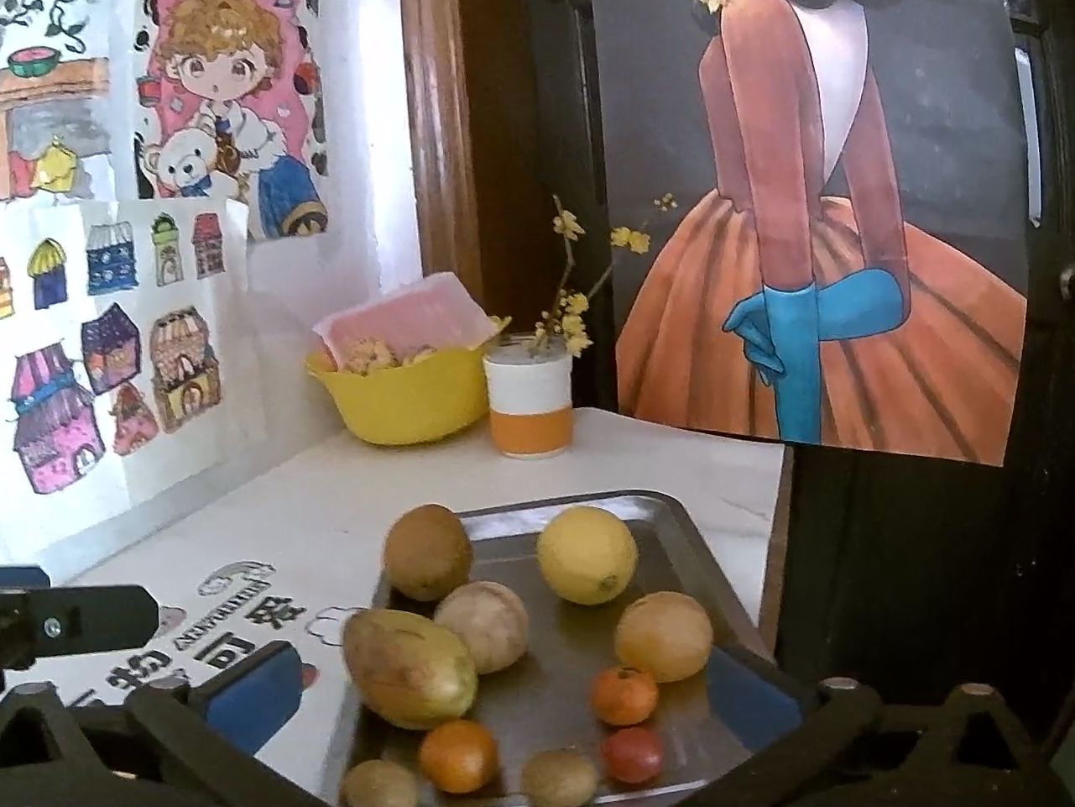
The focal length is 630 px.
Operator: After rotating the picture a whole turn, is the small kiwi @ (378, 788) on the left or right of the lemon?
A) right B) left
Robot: B
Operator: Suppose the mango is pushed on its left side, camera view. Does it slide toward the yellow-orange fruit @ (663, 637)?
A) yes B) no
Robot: A
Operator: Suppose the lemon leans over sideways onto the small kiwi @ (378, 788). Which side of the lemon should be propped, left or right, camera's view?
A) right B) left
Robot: B
